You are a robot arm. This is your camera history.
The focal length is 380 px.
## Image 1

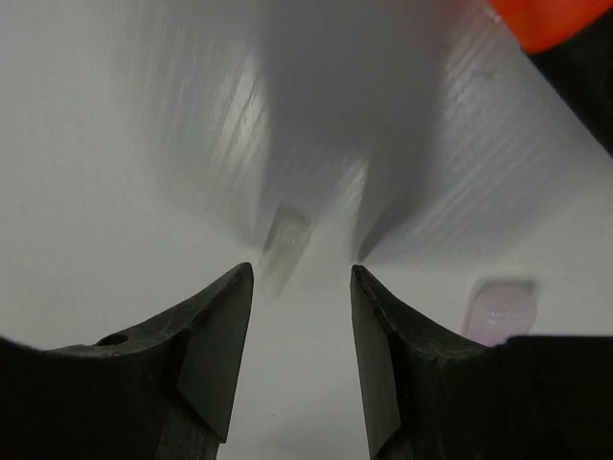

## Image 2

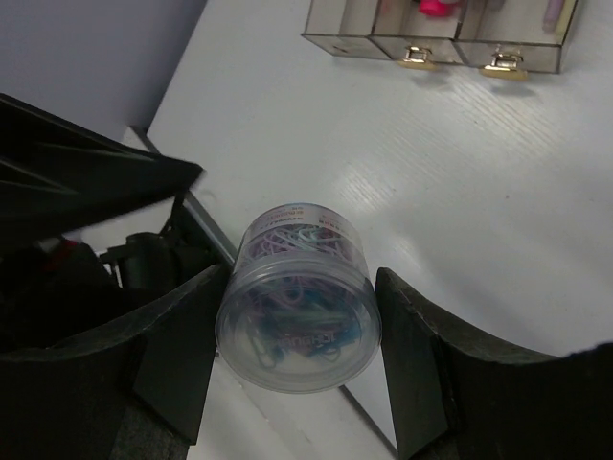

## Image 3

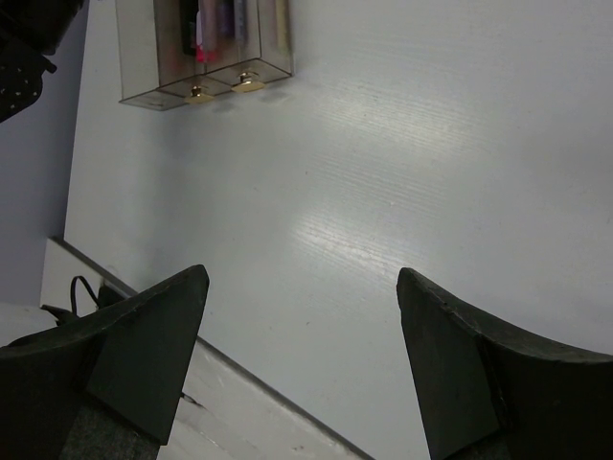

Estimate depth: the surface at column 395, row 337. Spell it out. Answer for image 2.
eleven centimetres
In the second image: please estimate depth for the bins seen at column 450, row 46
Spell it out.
thirty-two centimetres
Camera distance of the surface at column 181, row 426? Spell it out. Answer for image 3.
sixty centimetres
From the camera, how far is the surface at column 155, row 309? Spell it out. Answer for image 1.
twenty centimetres
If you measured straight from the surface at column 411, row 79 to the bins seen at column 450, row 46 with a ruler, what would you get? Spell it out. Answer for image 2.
seven centimetres
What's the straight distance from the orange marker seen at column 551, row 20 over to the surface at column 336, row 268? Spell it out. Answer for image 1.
eleven centimetres
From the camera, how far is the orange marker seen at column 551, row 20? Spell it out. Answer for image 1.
seven centimetres
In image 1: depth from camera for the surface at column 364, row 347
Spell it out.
eleven centimetres
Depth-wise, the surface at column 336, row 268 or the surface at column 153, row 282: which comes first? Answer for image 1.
the surface at column 336, row 268
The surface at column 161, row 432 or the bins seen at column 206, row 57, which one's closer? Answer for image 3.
the surface at column 161, row 432
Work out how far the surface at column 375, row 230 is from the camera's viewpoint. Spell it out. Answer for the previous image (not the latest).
forty-two centimetres
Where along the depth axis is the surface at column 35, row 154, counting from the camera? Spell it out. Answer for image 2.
twelve centimetres
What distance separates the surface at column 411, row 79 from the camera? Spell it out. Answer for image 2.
thirty-nine centimetres
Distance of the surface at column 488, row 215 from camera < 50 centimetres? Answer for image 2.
yes
